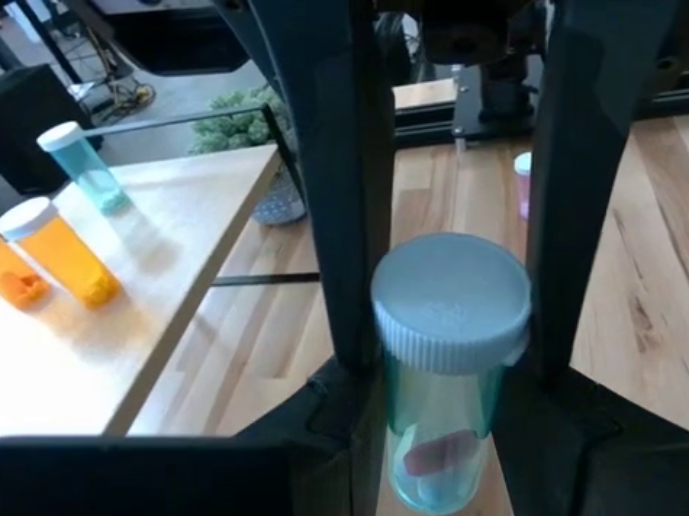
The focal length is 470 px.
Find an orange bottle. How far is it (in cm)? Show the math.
Pixel: (31, 225)
Opposite edges: (45, 269), (77, 237)
Span in pixels = sqrt((77 - 45)^2 + (269 - 237)^2) = 45 px
True span: about 2.2 cm
Depth = focal length * true span / span in pixels = 470 * 2.2 / 45 = 23.0 cm
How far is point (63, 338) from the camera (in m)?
0.251
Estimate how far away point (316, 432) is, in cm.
5.9
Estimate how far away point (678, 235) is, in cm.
39.0
